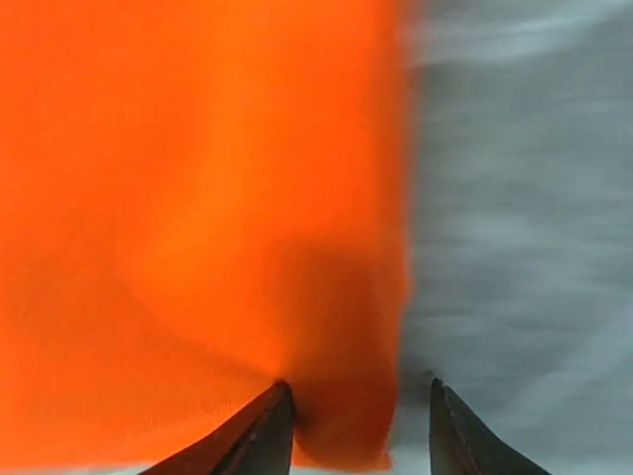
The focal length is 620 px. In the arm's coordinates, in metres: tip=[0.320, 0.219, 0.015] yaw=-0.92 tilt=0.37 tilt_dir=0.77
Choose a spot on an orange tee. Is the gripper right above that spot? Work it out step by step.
Orange tee: at (135, 171)
Spot straight below the gripper: (359, 396)
Gap right in the image ≈ -0.045 m
Gap up in the image ≈ 0.055 m
Image right, in the arm's axes = (cos(yaw), sin(yaw)) = (cos(-0.92), sin(-0.92)) = (0.606, -0.796)
Image up, in the arm's axes = (-sin(yaw), cos(yaw)) = (0.796, 0.606)
Move = gap right × image right + gap up × image up = -0.045 × (0.606, -0.796) + 0.055 × (0.796, 0.606) = (0.017, 0.069) m
New position = tip + move = (0.320, 0.219) + (0.017, 0.069) = (0.337, 0.288) m
Distance to move = √(0.017² + 0.069²) = 0.071 m
Lined up (within 0.02 m)? 0.071 ≥ 0.02, so no
